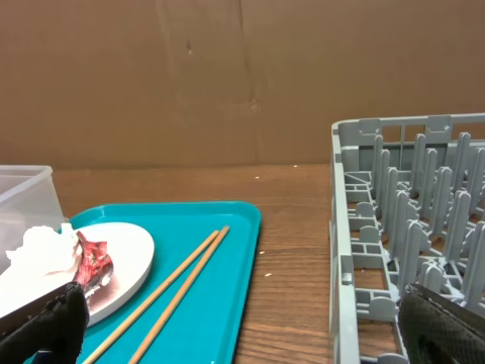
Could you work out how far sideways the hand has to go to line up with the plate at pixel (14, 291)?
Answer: 26.5 cm to the left
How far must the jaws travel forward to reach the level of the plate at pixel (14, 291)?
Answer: 21.6 cm
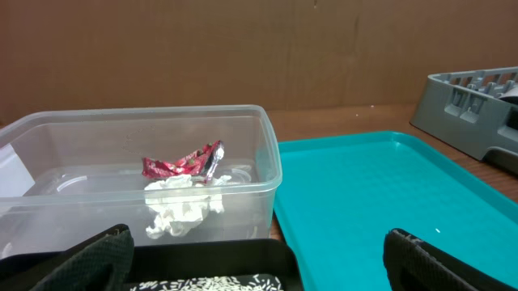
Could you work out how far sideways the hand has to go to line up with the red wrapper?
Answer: 7.8 cm to the left
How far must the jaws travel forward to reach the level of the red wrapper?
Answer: 21.1 cm
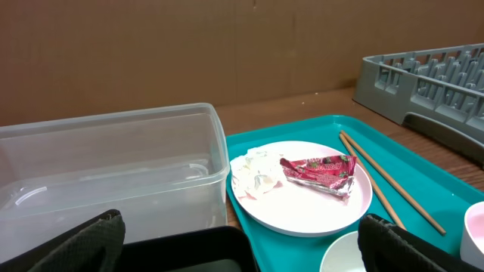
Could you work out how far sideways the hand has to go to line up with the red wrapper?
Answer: 11.0 cm to the right
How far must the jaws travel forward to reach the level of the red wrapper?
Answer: 20.1 cm
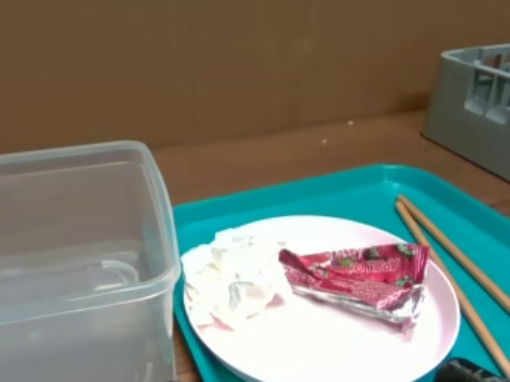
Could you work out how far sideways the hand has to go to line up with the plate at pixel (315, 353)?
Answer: 7.0 cm to the right
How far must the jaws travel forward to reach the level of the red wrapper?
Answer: 20.1 cm
